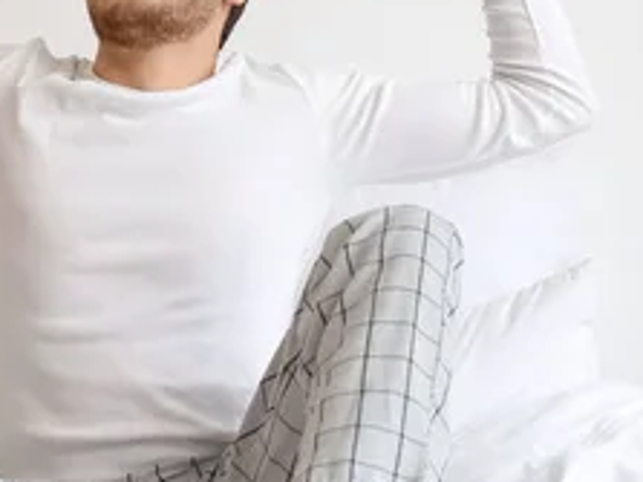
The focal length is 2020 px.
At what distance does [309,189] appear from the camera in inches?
87.1

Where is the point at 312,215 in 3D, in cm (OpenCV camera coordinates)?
(-1, -3, 222)

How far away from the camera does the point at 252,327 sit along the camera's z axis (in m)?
2.12

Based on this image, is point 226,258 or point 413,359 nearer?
point 413,359

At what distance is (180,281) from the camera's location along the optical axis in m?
2.10

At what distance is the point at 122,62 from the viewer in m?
2.24

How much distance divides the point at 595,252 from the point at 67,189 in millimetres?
1050

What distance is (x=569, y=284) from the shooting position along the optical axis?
2.58 m

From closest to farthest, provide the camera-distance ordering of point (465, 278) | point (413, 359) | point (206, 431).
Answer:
point (413, 359)
point (206, 431)
point (465, 278)

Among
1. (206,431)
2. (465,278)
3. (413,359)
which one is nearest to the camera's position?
(413,359)

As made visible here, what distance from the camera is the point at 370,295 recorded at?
69.1 inches

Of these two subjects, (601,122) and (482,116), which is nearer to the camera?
(482,116)

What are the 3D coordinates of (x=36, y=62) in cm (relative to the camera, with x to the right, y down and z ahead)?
(-32, -20, 225)

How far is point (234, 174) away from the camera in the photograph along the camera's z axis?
7.04 feet

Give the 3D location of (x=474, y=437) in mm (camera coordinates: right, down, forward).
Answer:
(164, 212, 2233)

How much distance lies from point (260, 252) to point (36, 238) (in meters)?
0.24

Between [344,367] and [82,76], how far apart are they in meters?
0.67

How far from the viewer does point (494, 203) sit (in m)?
2.72

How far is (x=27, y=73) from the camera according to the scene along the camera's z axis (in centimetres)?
222

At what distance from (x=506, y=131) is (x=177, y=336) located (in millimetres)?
456

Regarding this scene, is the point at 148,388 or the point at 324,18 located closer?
the point at 148,388

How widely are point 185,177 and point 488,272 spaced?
2.16 ft

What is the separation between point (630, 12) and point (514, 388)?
758 mm
